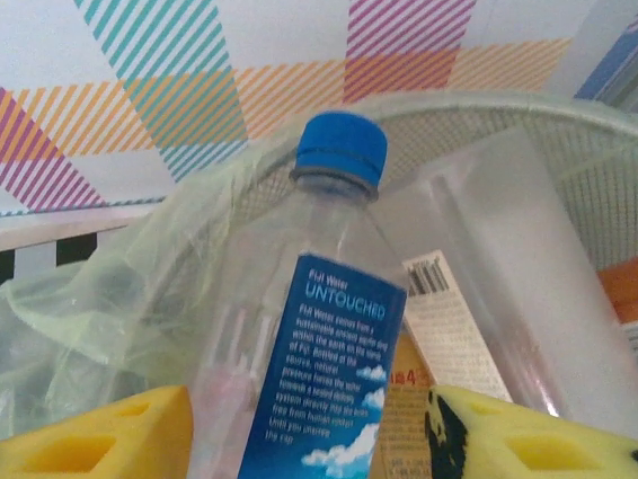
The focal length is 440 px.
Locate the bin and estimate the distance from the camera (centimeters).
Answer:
[533, 111], 18.2 centimeters

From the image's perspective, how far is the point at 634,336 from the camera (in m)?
0.163

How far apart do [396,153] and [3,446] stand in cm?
15.8

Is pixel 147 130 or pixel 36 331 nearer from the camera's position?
pixel 36 331

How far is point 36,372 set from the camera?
13.2cm

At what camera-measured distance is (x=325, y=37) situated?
318 millimetres

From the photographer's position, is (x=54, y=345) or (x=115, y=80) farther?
(x=115, y=80)

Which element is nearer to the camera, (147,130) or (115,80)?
(115,80)

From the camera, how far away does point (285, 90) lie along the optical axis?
0.363 meters

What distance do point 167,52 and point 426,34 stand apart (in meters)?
0.189

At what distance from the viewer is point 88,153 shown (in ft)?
1.338

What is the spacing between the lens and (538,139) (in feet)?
0.641

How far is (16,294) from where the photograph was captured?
13.9 centimetres

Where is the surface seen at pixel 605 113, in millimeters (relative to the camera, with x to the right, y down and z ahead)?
(119, -52, 187)

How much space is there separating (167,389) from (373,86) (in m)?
0.333

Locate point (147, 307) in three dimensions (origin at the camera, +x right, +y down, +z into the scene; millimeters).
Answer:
(-57, 22, 144)

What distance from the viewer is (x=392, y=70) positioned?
14.00 inches

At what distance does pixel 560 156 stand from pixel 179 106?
0.288m

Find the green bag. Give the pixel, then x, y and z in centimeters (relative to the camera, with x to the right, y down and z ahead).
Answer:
(80, 309), at (-7.7, 2.3, 14.0)
